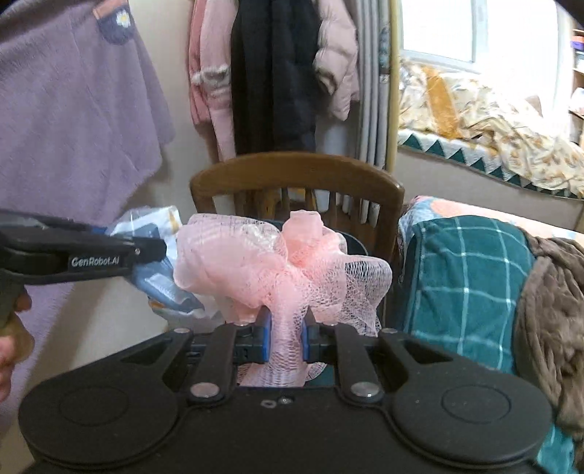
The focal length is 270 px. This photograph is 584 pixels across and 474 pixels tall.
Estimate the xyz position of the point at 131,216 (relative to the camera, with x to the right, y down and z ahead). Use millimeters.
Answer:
(-123, -26, 189)

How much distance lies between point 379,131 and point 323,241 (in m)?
1.204

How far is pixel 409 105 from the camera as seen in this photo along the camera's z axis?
4.170ft

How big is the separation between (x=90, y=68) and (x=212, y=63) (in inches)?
21.45

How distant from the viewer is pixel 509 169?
1.088 metres

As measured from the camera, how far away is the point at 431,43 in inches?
51.12

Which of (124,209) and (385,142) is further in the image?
(385,142)

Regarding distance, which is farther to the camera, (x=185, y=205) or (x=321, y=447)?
(x=185, y=205)

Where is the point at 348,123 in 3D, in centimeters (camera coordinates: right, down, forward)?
(30.8, -63.1, 124.3)

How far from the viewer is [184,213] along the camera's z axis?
3.532 ft

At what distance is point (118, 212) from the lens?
55.8cm

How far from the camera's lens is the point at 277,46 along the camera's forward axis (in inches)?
26.26

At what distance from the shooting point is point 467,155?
116.2 centimetres

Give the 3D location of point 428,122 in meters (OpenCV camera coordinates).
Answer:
(0.766, -0.689, 1.221)

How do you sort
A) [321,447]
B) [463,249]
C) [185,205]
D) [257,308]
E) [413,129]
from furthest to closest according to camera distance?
[413,129] → [185,205] → [463,249] → [257,308] → [321,447]

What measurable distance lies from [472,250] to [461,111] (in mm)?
1160

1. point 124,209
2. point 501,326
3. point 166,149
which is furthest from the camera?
point 166,149

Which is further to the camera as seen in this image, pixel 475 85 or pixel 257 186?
pixel 475 85

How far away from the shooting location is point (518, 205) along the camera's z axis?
120.3 centimetres

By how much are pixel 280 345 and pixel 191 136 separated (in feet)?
3.631

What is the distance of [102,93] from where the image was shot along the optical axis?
441mm

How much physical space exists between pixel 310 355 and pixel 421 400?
0.169 feet

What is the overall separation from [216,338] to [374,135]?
1.293 meters
